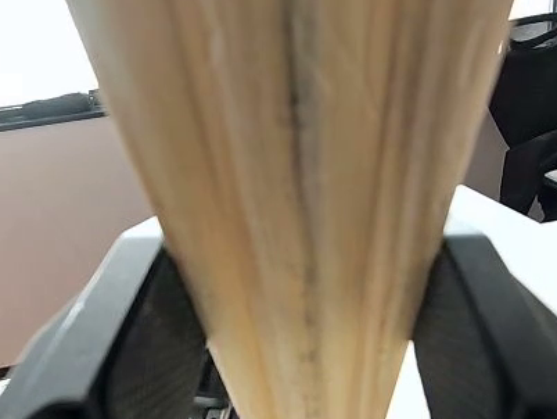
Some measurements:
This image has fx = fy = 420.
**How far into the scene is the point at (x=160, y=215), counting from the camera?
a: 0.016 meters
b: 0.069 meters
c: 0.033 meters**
b

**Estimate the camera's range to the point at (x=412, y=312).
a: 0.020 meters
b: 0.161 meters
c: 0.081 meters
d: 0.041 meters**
c

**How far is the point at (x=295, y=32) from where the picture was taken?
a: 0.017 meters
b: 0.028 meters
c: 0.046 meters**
c

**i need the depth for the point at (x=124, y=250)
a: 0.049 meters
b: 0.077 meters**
b

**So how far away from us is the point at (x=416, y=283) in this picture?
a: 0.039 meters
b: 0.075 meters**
b

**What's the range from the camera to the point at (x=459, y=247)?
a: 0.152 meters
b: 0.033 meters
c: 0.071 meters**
c

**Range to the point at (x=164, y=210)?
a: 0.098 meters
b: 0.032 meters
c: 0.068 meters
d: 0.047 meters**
c

